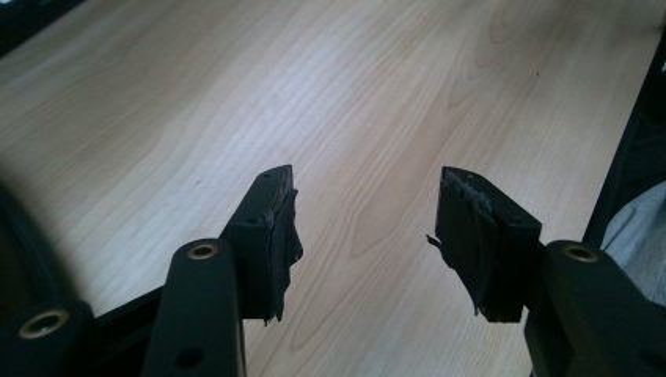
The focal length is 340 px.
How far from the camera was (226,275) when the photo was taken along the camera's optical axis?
64 mm

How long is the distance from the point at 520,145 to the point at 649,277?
116 mm

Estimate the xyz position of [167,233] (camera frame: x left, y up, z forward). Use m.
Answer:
(0.087, -0.023, 0.179)

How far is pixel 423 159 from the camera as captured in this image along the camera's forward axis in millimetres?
224

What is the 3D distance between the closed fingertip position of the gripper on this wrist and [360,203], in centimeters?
9.5

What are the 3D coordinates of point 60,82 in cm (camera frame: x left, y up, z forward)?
(15.2, 5.9, 18.8)

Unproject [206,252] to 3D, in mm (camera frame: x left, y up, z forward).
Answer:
(27, -14, 73)

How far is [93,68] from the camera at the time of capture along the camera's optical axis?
19.4 cm

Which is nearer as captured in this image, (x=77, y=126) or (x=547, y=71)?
(x=77, y=126)

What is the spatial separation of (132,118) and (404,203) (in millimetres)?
166

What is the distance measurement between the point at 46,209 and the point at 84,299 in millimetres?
50

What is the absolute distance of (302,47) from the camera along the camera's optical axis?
22.7cm

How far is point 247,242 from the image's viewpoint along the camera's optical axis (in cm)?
7.6

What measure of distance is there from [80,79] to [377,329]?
218mm

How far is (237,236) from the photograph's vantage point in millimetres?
75

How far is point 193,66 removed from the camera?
207mm

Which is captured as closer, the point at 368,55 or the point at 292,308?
the point at 292,308

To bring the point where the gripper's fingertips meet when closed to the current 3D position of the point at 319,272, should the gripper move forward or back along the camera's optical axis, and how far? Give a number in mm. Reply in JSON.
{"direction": "forward", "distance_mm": 79}

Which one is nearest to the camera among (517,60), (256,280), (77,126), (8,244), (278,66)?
(256,280)

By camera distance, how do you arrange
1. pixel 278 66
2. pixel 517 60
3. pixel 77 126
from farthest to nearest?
pixel 517 60 → pixel 278 66 → pixel 77 126

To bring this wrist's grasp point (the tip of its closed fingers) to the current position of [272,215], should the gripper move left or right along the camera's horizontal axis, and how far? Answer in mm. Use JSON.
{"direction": "left", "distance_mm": 25}

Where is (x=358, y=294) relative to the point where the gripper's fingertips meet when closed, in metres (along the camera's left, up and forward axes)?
(-0.005, -0.058, 0.080)

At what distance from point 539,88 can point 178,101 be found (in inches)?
10.27

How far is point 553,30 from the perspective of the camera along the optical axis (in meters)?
0.285

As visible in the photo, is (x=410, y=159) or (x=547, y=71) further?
(x=547, y=71)

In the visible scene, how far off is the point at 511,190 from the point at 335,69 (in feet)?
0.476

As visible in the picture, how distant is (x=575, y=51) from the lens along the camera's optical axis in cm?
28.4
